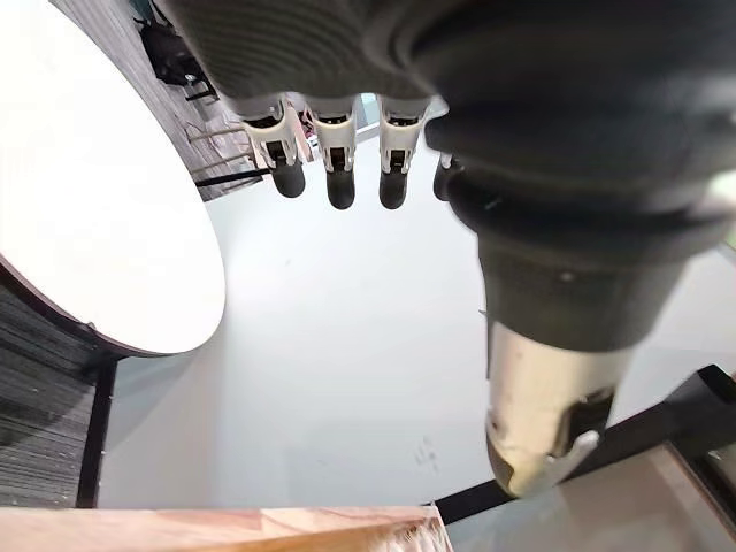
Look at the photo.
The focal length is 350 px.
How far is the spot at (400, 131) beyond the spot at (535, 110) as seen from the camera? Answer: Approximately 3.6 in
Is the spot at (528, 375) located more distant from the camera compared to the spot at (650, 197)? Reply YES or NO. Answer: YES
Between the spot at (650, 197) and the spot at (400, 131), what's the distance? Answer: Approximately 4.2 in
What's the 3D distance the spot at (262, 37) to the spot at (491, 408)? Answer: Approximately 3.8 in
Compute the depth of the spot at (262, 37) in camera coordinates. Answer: Approximately 2.5 in
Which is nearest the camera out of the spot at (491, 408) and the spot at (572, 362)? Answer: The spot at (572, 362)
